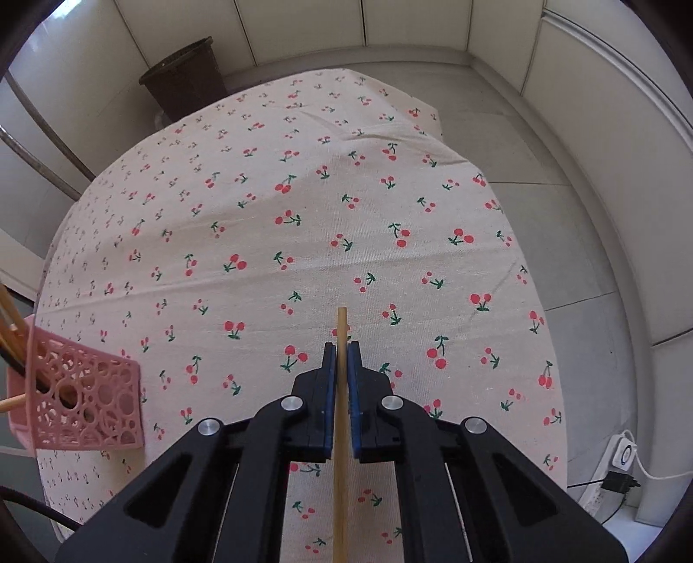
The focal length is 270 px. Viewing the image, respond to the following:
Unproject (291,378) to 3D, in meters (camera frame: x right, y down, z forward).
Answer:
(-0.028, 0.052, 0.141)

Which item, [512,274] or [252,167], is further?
[252,167]

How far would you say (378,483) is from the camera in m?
0.114

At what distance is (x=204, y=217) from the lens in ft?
0.601

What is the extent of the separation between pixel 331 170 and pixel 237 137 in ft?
0.391

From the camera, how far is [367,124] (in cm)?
20.0

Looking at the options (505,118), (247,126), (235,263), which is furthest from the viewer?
(505,118)

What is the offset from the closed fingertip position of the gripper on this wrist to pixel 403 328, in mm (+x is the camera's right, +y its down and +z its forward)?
(33, -13, 15)

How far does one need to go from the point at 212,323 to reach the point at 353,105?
0.228 meters

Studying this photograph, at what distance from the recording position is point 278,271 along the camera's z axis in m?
0.166

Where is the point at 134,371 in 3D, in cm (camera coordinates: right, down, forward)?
(-15.5, 6.4, 14.7)

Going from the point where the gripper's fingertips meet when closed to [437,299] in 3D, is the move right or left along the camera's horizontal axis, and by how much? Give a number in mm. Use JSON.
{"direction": "right", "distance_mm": 55}

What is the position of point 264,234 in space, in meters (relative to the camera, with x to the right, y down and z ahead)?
(-0.052, -0.035, 0.174)

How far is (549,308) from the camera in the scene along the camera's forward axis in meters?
0.381

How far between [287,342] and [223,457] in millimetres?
91

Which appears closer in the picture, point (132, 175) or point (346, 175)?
point (346, 175)

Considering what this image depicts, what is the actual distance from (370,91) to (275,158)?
5.36 inches

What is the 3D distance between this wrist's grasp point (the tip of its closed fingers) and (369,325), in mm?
27

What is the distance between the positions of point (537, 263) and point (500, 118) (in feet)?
1.652

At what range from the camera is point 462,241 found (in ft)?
0.527

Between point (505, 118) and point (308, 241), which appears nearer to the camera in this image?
point (308, 241)

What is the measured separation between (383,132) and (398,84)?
73.2cm

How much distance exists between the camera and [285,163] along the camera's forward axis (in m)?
0.191

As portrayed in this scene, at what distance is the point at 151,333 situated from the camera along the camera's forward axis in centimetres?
16.2

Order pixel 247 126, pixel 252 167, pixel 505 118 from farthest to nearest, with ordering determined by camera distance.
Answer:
pixel 505 118
pixel 247 126
pixel 252 167

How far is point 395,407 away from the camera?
7.6cm

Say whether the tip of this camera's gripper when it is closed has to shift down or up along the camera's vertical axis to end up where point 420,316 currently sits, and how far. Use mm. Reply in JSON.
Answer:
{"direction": "up", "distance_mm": 19}
